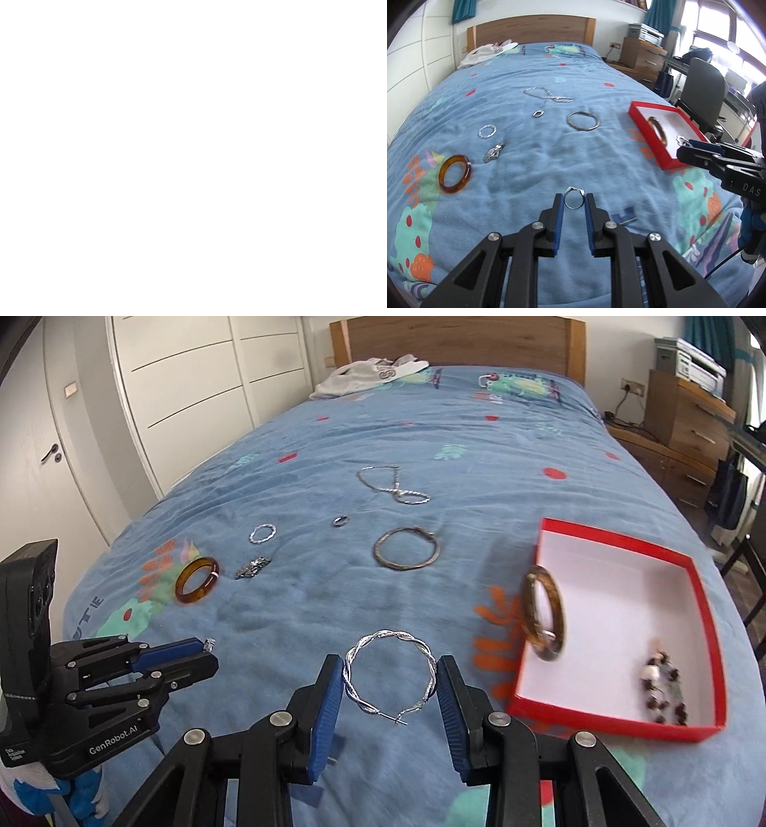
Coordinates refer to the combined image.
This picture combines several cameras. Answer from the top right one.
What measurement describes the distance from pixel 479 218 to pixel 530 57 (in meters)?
1.138

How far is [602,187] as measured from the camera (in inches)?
8.20

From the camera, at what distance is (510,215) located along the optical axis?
16.9cm

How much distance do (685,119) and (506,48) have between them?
4.811 feet

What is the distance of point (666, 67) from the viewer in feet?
4.420

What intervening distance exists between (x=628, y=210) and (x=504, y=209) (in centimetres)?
17.4

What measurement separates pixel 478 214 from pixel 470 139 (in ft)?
0.545

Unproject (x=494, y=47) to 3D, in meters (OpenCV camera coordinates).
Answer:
(-0.754, -1.046, 0.897)

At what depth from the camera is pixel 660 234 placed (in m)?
0.165

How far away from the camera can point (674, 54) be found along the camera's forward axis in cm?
120.0

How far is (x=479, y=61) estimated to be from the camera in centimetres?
85.5

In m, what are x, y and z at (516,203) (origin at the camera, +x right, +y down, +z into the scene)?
(-0.079, 0.060, 0.182)

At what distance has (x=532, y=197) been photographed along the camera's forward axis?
0.622ft

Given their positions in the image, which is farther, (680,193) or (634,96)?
(634,96)

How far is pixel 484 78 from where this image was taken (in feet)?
1.630

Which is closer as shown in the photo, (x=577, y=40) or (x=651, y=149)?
(x=651, y=149)

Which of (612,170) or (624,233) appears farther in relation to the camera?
(612,170)
